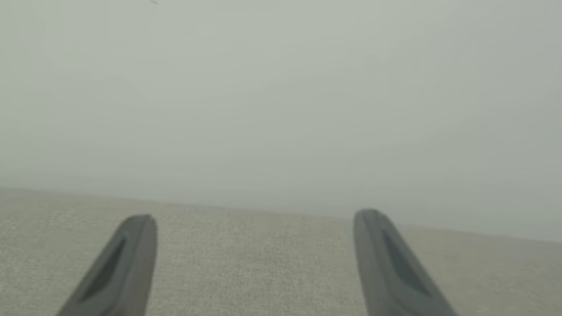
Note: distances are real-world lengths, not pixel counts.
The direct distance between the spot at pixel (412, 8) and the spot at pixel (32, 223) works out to 18.3 in.
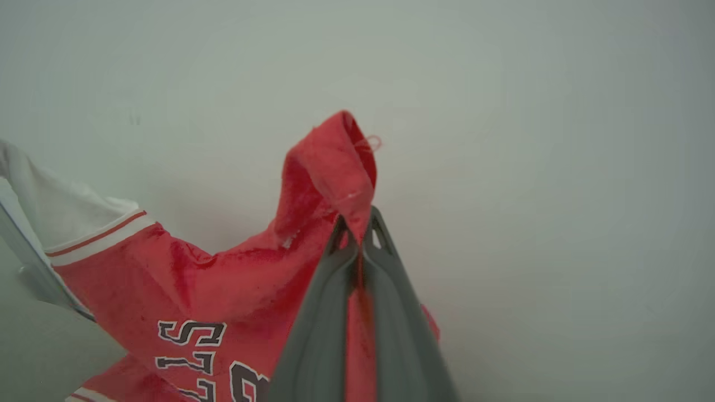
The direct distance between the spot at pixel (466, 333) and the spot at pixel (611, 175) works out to 8.0 in.
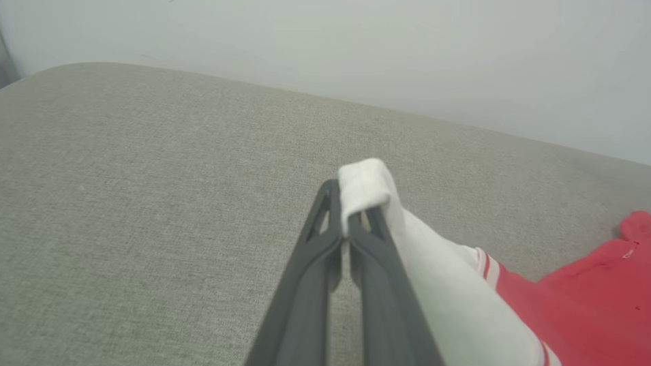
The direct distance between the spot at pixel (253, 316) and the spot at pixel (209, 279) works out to 1.6 in.
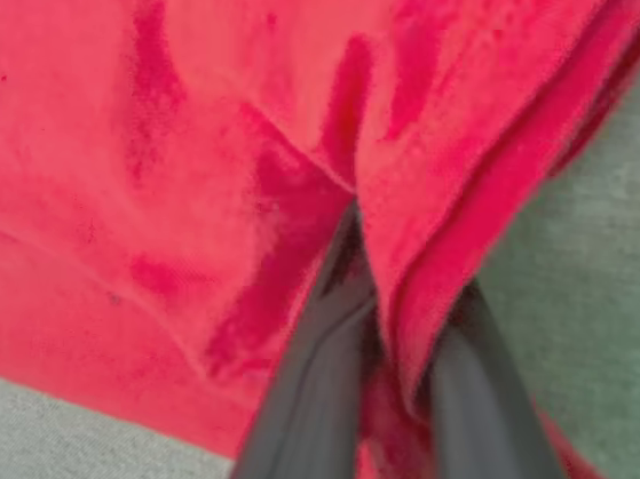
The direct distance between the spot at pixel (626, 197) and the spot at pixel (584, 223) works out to 0.3 in.
